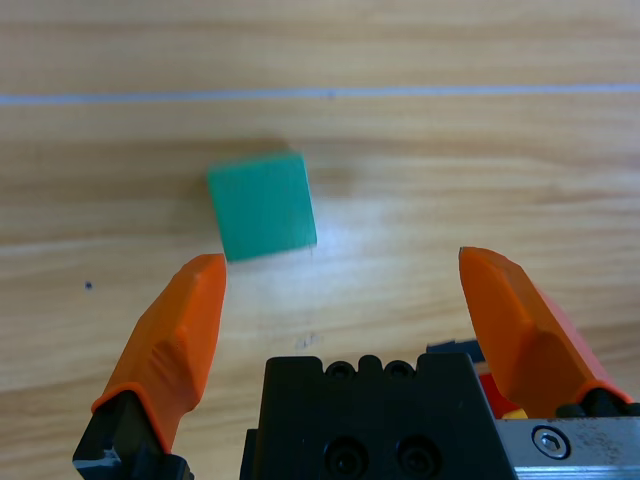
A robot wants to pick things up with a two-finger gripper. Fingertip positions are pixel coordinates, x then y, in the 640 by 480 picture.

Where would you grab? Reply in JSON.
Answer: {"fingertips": [[195, 209], [322, 185]]}

